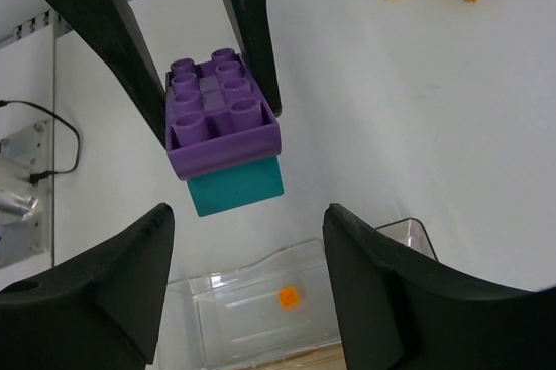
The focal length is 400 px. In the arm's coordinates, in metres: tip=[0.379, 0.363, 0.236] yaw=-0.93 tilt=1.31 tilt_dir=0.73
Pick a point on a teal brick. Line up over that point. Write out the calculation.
Teal brick: at (236, 186)
Where the gripper would land: (247, 215)
Error right in the image: about 0.006 m (as if seen from straight overhead; perspective puts the point's pixel left of the landing spot)
Error up in the image: about 0.001 m
Image right, in the arm's axes = (cos(yaw), sin(yaw)) = (cos(-0.93), sin(-0.93)) = (0.598, -0.802)
Image up, in the arm's axes = (-sin(yaw), cos(yaw)) = (0.802, 0.598)
Move = error right * image right + error up * image up = 0.006 * (0.598, -0.802) + 0.001 * (0.802, 0.598) = (0.004, -0.004) m
New position = tip + move = (0.379, 0.363) + (0.004, -0.004) = (0.383, 0.359) m
Distance to move = sqrt(0.004^2 + (-0.004)^2) = 0.006 m
Lined up before moving (within 0.02 m)? 0.006 < 0.02, so yes
